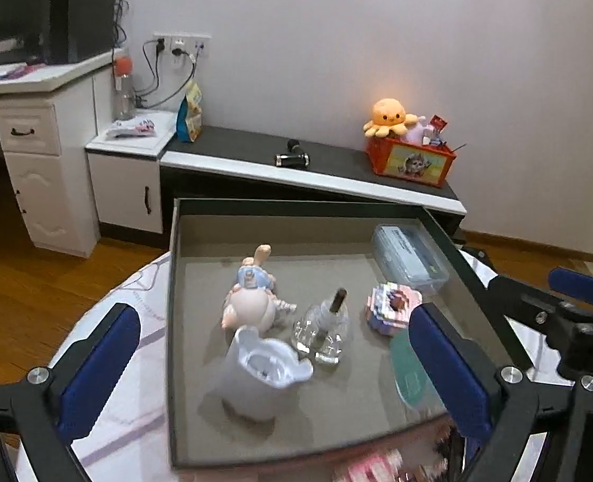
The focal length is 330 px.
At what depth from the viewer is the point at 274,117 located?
4.289 feet

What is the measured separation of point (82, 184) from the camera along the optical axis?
1001 mm

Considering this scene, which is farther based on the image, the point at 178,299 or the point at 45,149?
the point at 45,149

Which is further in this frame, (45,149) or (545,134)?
(545,134)

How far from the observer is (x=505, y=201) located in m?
1.599

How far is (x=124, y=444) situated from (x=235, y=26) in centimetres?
132.0

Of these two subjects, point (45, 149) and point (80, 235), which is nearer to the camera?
point (45, 149)

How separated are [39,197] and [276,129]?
101.4 cm

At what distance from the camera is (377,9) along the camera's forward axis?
3.322ft

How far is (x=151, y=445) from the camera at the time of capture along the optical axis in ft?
0.570

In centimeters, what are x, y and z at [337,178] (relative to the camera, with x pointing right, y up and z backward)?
(15.0, 22.5, -115.7)

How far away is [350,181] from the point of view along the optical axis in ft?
3.803

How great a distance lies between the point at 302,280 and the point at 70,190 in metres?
1.016

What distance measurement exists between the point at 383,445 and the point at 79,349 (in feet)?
0.581

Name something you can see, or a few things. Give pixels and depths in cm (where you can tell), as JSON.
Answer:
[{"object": "dark tray", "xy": [172, 339], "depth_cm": 19.6}, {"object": "doll", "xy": [251, 295], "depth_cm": 24.2}, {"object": "small glass bottle", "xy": [324, 329]}, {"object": "white cup", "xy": [263, 365], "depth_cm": 20.3}]

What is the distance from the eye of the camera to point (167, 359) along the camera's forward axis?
0.174m

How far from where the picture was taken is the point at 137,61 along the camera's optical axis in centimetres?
109.9

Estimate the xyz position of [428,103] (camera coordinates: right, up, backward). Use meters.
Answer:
(0.594, 0.589, -1.268)
